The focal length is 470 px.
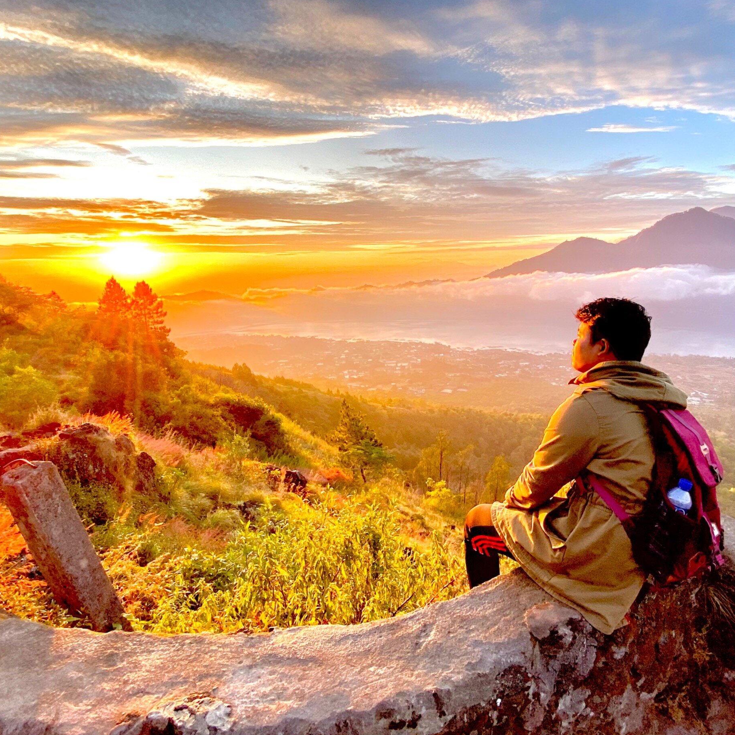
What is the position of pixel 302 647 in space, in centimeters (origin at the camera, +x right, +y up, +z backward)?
(-42, -181, -310)

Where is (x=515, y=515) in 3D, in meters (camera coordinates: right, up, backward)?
(1.07, -1.07, -3.45)

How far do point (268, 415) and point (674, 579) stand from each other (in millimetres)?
20003

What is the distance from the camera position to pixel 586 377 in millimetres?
3096

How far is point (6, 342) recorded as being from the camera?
15966 millimetres

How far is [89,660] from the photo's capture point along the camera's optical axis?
2951mm

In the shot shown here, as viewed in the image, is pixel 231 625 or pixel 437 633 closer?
pixel 437 633

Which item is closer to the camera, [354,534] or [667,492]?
[667,492]

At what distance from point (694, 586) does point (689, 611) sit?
181 millimetres

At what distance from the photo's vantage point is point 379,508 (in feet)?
33.7

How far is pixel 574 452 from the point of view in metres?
2.89

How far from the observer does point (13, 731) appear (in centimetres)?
250

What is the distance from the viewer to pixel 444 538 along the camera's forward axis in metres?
13.6

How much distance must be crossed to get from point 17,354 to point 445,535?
49.3ft

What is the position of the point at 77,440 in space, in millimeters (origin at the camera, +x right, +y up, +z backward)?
(-5191, -1307, -8411)

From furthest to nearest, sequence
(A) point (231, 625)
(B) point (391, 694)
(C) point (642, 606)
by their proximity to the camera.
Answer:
(A) point (231, 625) > (C) point (642, 606) > (B) point (391, 694)

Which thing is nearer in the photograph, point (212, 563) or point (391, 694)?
point (391, 694)

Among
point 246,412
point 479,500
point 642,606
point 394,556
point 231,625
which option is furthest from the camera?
point 479,500

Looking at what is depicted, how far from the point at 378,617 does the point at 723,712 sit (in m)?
2.86

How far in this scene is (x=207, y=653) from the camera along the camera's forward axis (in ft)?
9.97

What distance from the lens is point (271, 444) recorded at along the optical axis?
20.7 m

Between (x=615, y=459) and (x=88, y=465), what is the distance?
8469 millimetres

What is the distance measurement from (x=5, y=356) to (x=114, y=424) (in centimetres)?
552
